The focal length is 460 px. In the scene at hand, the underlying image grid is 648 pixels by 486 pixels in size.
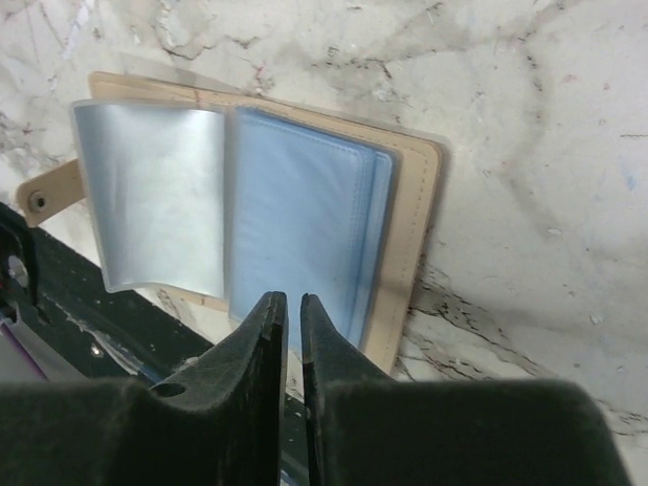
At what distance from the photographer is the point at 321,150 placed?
15.0 cm

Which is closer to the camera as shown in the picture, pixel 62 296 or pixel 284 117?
pixel 284 117

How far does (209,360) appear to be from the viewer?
88 mm

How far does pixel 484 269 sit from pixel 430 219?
2.3 centimetres

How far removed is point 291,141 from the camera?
0.157m

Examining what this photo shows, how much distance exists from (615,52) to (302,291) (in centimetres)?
12.3

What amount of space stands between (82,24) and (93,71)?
23mm

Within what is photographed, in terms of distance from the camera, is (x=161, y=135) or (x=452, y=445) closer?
(x=452, y=445)

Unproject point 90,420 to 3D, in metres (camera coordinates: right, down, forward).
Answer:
(-0.017, 0.013, 0.031)

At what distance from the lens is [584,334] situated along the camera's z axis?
136mm

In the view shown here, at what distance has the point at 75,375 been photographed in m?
0.385

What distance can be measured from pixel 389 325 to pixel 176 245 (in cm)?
9.9

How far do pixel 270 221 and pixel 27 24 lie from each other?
0.653 ft

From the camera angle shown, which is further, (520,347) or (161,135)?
(161,135)

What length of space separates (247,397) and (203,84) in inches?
5.96

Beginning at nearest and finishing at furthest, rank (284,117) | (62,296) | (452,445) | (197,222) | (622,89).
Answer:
(452,445), (622,89), (284,117), (197,222), (62,296)

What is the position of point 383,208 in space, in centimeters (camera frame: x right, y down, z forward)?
(1.9, -1.1, 14.9)

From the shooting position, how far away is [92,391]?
3.3 cm

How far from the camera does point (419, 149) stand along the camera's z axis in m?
0.141

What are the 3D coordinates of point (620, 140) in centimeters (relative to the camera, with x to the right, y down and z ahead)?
(7.4, -2.6, 11.5)

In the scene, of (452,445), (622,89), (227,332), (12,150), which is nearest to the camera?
(452,445)

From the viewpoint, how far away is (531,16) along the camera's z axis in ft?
0.383

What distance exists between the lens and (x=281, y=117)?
0.165m
